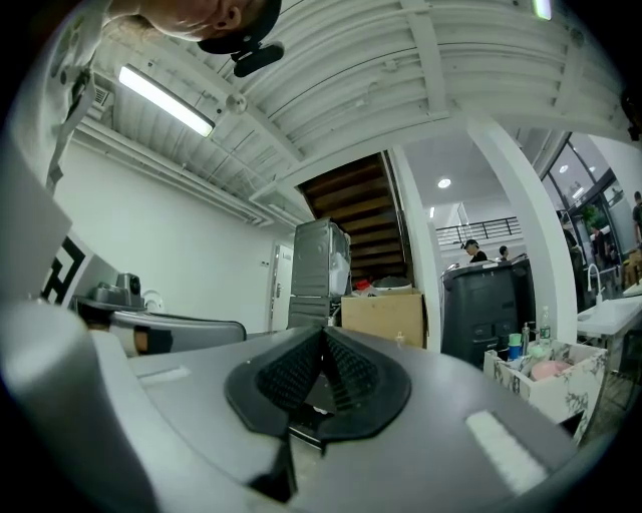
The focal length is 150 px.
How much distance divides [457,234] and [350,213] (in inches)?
222.75

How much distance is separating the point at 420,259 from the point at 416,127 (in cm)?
126.9

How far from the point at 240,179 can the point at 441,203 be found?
6.891 metres

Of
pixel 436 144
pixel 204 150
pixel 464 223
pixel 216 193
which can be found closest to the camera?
pixel 204 150

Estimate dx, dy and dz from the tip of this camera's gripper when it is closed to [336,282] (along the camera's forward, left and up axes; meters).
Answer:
(1.311, -0.121, -0.225)

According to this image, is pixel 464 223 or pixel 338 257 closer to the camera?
pixel 338 257

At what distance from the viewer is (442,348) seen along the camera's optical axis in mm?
930

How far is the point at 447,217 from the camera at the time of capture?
16.896 ft

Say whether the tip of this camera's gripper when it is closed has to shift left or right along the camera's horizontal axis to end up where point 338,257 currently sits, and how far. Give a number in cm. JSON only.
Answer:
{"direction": "right", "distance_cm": 15.4}

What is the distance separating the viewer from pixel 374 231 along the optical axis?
7.925 feet

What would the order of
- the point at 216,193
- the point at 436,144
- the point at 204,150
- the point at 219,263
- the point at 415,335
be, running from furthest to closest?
the point at 436,144, the point at 219,263, the point at 216,193, the point at 204,150, the point at 415,335

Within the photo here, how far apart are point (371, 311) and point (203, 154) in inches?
107.90

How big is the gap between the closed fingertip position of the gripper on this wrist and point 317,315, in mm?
1357

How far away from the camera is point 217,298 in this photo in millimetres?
2155

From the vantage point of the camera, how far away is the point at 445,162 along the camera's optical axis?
3.460 metres

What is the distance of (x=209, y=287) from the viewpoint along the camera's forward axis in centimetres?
207.5

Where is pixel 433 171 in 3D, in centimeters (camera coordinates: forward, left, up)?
(389.6, -350.9, 260.8)

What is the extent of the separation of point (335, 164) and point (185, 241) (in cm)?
243.9

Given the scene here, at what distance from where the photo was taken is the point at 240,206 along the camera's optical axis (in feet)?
7.567

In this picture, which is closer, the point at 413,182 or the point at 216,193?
the point at 413,182

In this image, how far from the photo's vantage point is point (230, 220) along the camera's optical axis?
2.518 meters

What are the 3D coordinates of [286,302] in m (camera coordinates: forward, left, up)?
(3.309, 0.872, -1.128)

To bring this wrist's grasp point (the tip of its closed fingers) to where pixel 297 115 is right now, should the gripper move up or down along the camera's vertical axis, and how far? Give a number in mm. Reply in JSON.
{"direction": "up", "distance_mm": 1500}

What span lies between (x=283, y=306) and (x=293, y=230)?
1778 millimetres

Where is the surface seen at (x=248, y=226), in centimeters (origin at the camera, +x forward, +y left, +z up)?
(282.6, 153.0, 52.1)

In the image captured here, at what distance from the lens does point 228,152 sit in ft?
5.152
